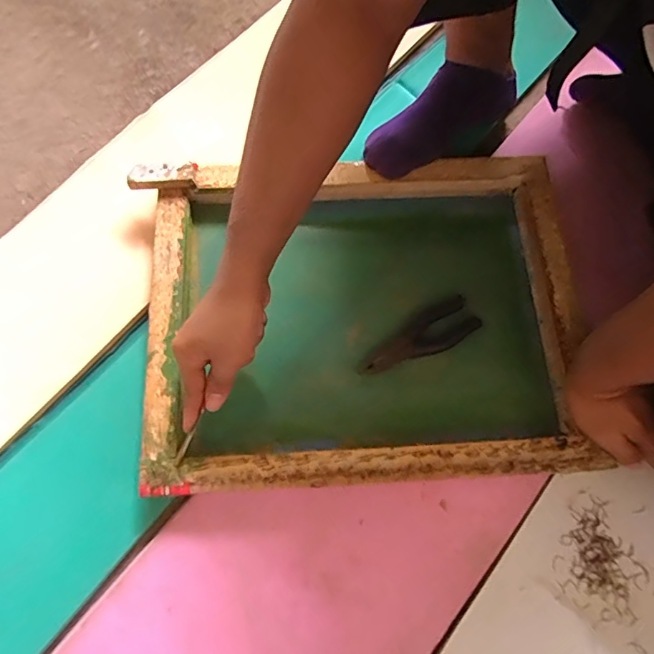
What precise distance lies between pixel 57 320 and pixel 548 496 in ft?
2.231

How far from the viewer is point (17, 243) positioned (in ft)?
1.938

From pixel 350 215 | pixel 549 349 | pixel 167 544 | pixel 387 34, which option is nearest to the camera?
pixel 387 34

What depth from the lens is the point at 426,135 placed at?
0.577 meters

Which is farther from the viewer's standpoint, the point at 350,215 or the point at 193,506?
the point at 350,215

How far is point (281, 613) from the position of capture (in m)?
0.461

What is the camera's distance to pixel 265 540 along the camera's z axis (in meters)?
0.483

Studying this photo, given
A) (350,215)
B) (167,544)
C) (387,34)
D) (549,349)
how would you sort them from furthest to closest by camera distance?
1. (350,215)
2. (549,349)
3. (167,544)
4. (387,34)

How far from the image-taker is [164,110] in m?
0.643

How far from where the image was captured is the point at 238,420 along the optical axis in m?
0.505

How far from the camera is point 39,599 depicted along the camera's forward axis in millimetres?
453

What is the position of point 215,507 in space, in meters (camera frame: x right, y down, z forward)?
(-0.115, 0.185, 0.488)

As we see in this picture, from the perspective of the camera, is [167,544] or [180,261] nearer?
[167,544]

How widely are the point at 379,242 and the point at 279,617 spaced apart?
0.415 meters

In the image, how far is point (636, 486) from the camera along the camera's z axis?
50.2 cm

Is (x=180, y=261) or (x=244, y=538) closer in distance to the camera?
(x=244, y=538)

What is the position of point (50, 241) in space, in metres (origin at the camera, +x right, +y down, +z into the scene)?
(-0.367, -0.113, 0.623)

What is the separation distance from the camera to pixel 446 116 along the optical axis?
57.2 cm

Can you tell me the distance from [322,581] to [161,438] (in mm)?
212

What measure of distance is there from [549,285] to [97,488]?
0.538 meters

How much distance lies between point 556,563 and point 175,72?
2.461ft

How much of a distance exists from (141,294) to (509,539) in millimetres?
629

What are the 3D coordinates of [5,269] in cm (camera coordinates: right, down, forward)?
(-41.0, -7.3, 59.8)
